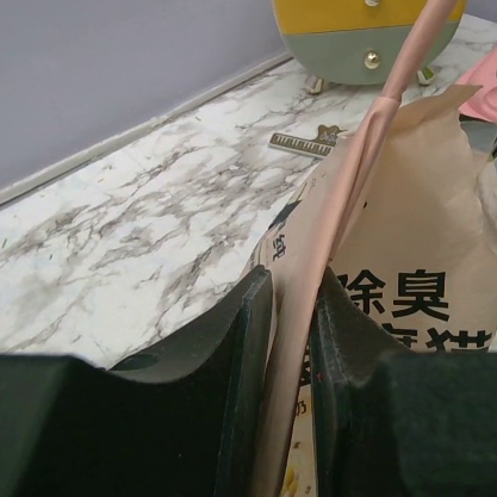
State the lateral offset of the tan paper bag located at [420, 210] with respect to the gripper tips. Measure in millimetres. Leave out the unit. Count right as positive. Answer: 46
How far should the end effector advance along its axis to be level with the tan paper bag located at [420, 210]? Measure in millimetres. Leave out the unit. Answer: 26
